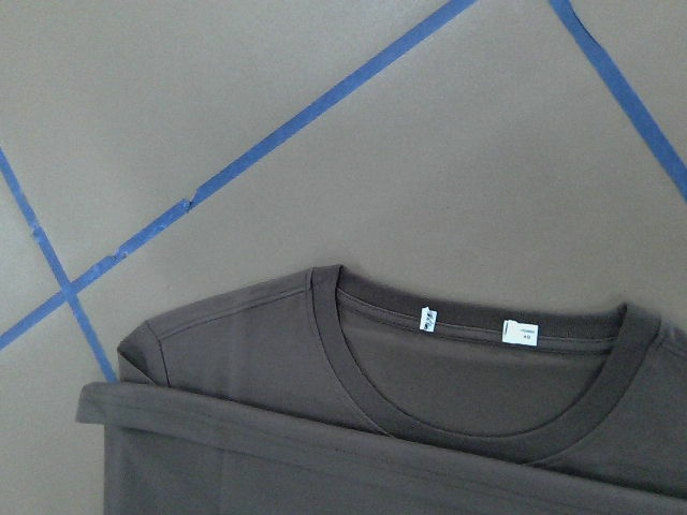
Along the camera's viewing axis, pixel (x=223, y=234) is 34 centimeters out.
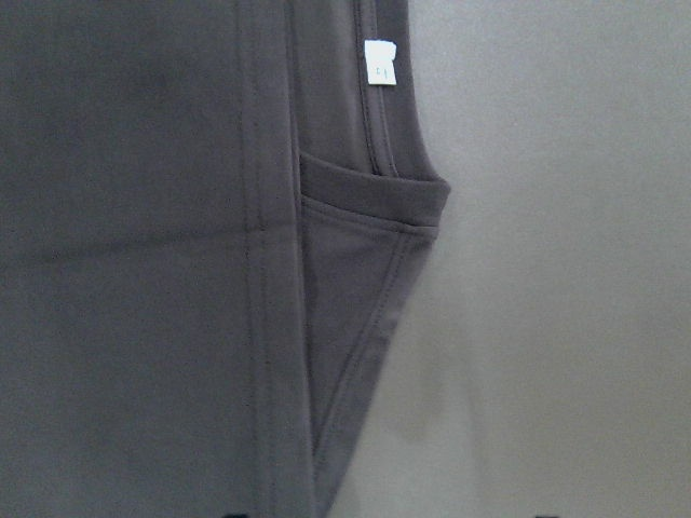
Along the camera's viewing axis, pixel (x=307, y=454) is 20 centimeters out.
